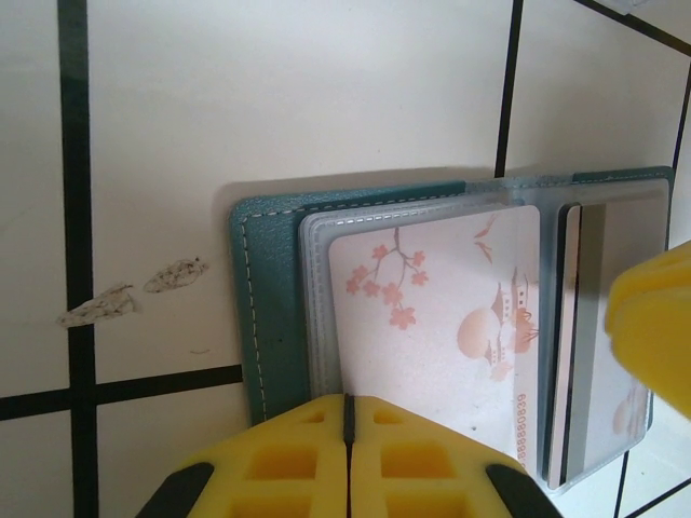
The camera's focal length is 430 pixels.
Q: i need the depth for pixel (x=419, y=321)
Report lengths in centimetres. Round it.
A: Looks like 10 cm.
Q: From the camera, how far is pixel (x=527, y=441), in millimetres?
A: About 117 mm.
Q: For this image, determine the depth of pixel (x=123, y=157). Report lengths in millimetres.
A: That's 72 mm.
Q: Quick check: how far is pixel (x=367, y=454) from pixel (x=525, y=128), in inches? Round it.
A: That's roughly 4 in.
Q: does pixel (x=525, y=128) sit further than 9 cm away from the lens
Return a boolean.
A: true
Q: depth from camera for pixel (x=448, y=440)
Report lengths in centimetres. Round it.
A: 7 cm or so.
